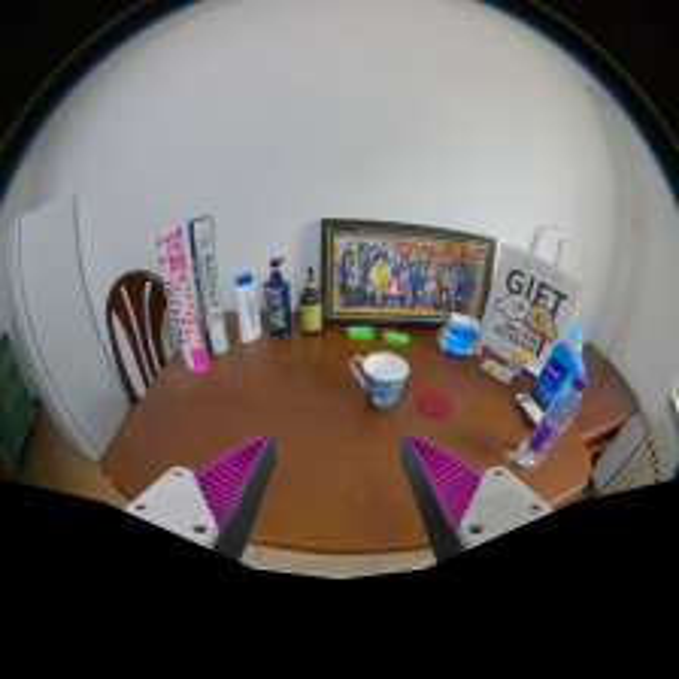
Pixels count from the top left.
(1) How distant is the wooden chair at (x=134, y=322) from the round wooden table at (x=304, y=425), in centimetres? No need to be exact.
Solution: distance from the round wooden table at (x=304, y=425) to the wooden chair at (x=134, y=322) is roughly 80 cm
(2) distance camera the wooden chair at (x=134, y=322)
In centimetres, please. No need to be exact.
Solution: The wooden chair at (x=134, y=322) has a depth from the camera of 79 cm.
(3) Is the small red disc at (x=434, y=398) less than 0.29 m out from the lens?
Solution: nope
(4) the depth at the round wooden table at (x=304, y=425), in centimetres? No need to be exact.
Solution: The camera is separated from the round wooden table at (x=304, y=425) by 53 cm.
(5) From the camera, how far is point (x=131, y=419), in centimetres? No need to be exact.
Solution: The camera is separated from point (x=131, y=419) by 47 cm.
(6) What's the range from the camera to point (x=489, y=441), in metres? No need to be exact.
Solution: From the lens, point (x=489, y=441) is about 0.49 m away.
